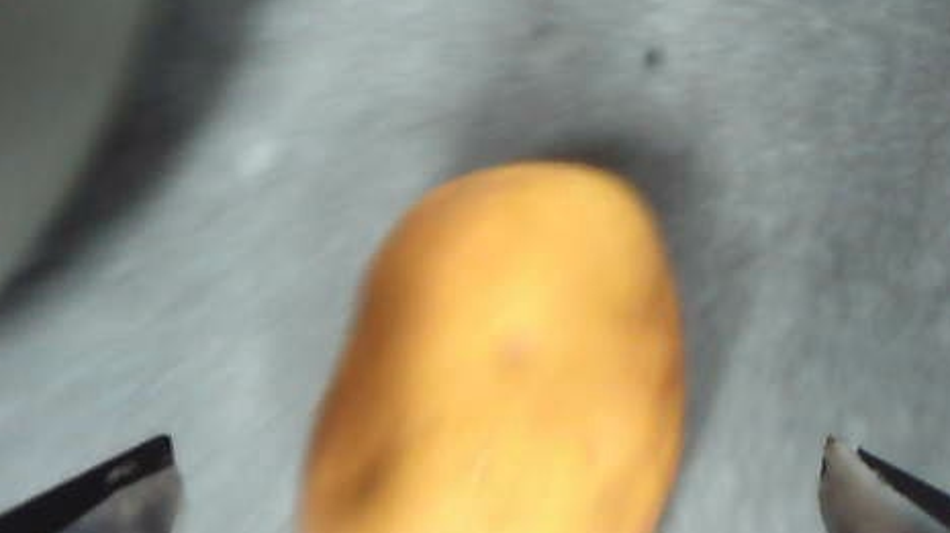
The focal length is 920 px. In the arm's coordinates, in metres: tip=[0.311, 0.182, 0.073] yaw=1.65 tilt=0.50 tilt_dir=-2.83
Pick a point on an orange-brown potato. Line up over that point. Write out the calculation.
Orange-brown potato: pixel (499, 419)
Spot straight below the gripper: (503, 460)
Gap right in the picture ≈ -0.001 m
Gap up in the picture ≈ 0.006 m
Picture right, in the arm's axes = (cos(yaw), sin(yaw)) = (cos(1.65), sin(1.65)) = (-0.079, 0.997)
Picture up, in the arm's axes = (-sin(yaw), cos(yaw)) = (-0.997, -0.079)
Move = gap right × picture right + gap up × picture up = -0.001 × (-0.079, 0.997) + 0.006 × (-0.997, -0.079) = (-0.006, -0.001) m
Goal = tip + move = (0.311, 0.182) + (-0.006, -0.001) = (0.305, 0.181) m
Length of the move = √((-0.006)² + (-0.001)²) = 0.006 m
Already lined up (within 0.02 m)? 0.006 < 0.02, so yes
